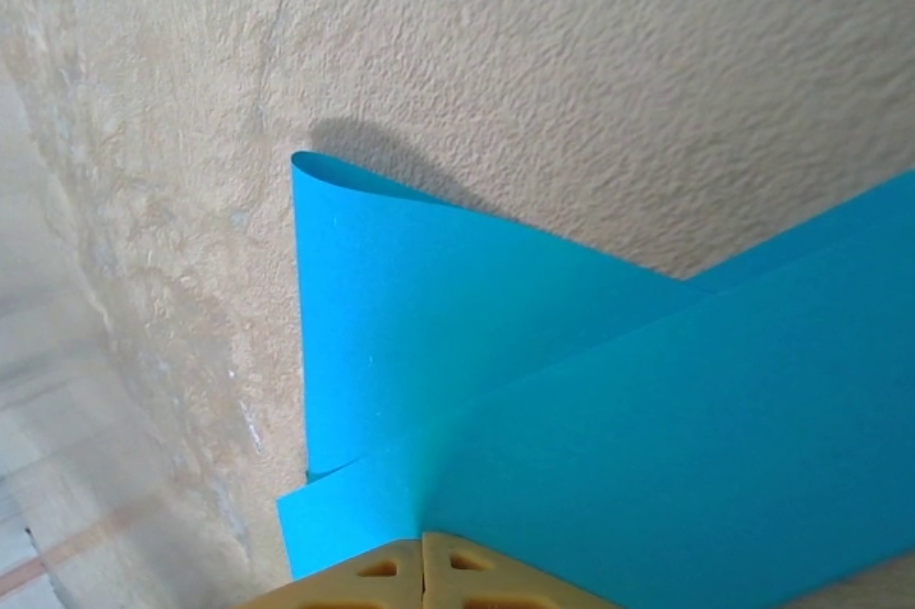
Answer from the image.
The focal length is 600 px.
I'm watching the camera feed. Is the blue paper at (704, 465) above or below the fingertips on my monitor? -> In the frame, the blue paper at (704, 465) is above the fingertips.
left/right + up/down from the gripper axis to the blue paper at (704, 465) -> 2.6cm to the right and 3.8cm up to line up with the blue paper at (704, 465).
